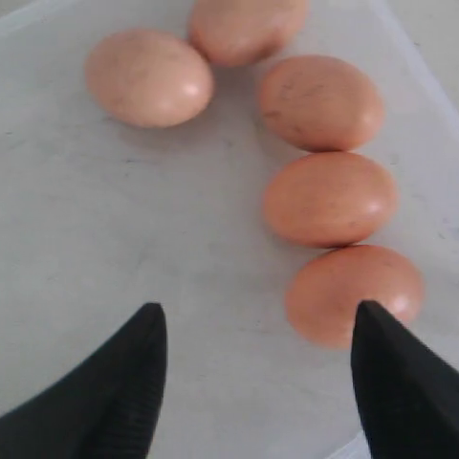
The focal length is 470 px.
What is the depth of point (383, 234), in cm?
23.8
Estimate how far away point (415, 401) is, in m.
0.078
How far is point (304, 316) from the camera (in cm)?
19.4
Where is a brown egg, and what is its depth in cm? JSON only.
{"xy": [146, 76], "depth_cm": 19.7}
